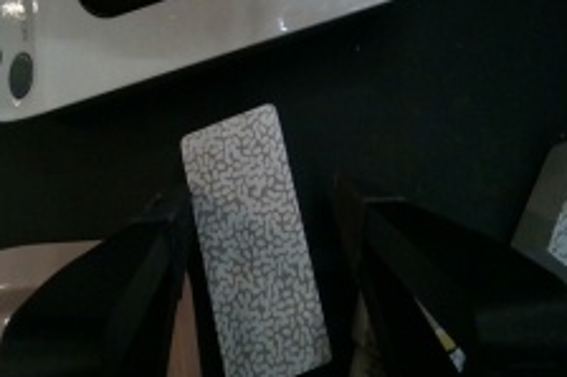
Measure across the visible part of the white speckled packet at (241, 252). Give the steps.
Real size ~ 3.8 cm
Edges: (206, 260), (305, 239)
Size in the image = sqrt((305 - 206)**2 + (260 - 239)**2) = 101 px
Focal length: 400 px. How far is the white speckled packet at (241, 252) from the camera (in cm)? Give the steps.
Depth = focal length * real size / size in the image = 400 * 3.8 / 101 = 15.0 cm
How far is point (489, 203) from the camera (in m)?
0.16
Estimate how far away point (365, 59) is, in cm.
17.2
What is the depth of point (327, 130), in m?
0.17
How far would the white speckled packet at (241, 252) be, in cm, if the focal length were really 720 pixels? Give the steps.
Depth = focal length * real size / size in the image = 720 * 3.8 / 101 = 27.1 cm
